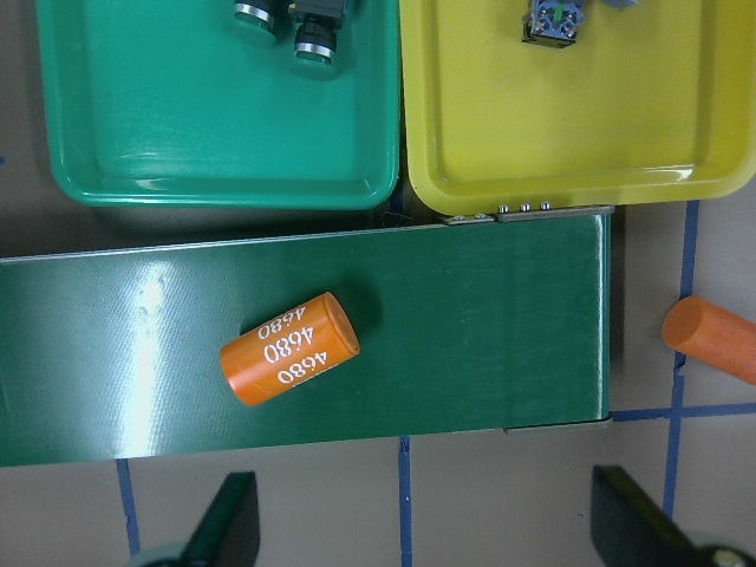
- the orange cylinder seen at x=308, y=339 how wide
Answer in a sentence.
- The orange cylinder seen at x=308, y=339 is roughly 4.6 cm across.
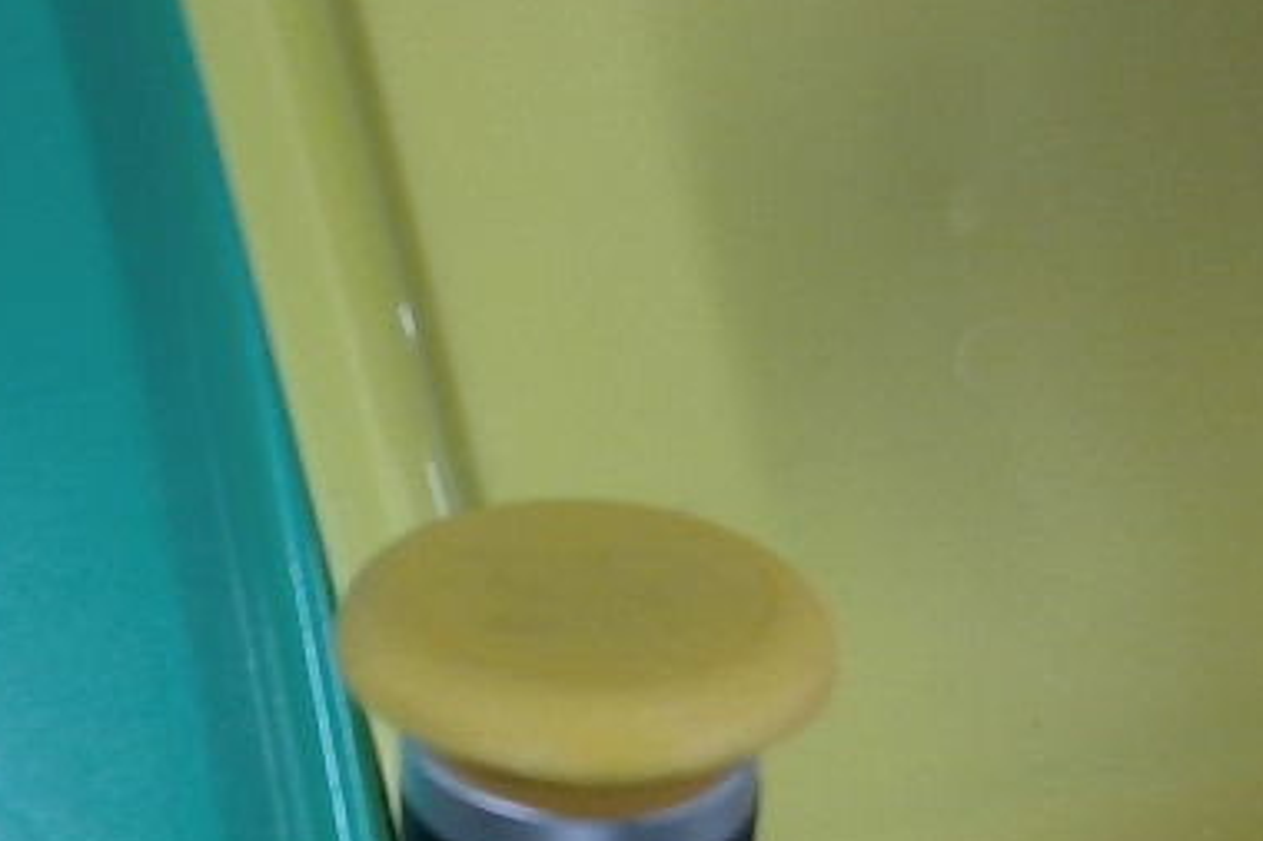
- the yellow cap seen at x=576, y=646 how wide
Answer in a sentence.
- The yellow cap seen at x=576, y=646 is roughly 4.3 cm across.
